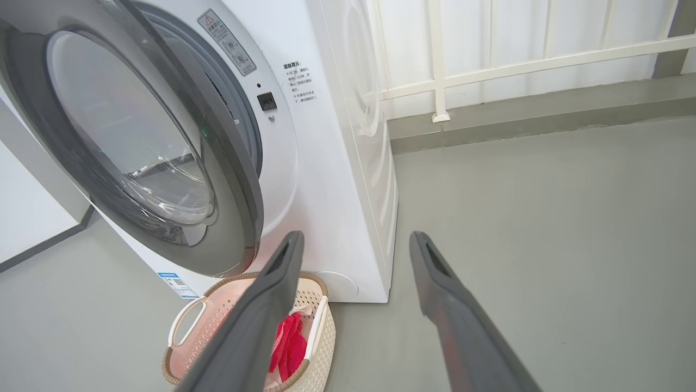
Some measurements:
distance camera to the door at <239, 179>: 31.5 centimetres
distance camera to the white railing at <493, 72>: 103.7 centimetres
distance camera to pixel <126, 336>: 69.4 centimetres
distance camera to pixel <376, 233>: 51.3 centimetres
